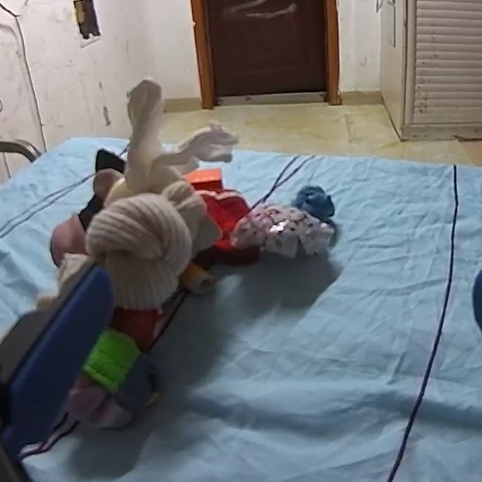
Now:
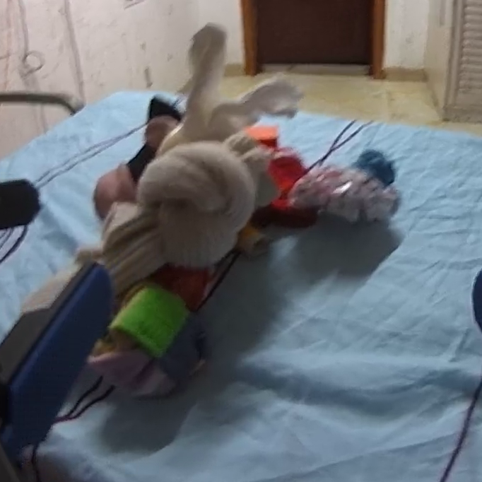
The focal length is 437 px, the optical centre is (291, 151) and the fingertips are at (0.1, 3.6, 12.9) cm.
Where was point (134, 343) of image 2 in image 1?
[91, 380]
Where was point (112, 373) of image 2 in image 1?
[75, 408]
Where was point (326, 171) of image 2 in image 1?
[265, 210]
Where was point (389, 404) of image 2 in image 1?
[329, 426]
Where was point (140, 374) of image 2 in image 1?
[99, 408]
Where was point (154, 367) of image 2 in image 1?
[110, 402]
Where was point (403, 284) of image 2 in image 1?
[342, 313]
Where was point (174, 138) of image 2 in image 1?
[119, 189]
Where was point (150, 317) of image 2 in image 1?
[104, 357]
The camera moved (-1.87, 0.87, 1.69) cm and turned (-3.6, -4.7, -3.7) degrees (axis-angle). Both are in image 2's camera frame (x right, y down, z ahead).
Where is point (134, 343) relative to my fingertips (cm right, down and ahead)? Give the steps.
In image 1: (91, 380)
Lens distortion: too large to triangulate
Depth by eye ≈ 16.8 cm
Right of the camera ≈ -6.8 cm
Down from the camera ≈ 8.4 cm
Offset = (right, down, depth) - fingertips = (-6.8, 8.4, 16.8) - (0.1, 3.6, 12.9) = (-6.9, 4.8, 3.9) cm
Between the fingers? no
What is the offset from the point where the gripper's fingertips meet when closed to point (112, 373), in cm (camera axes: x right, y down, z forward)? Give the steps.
In image 1: (75, 408)
Lens distortion: too large to triangulate
Depth by eye ≈ 16.2 cm
Right of the camera ≈ -7.9 cm
Down from the camera ≈ 9.8 cm
Offset = (right, down, depth) - fingertips = (-7.9, 9.8, 16.2) - (0.1, 3.6, 12.9) = (-8.0, 6.2, 3.3) cm
Between the fingers? no
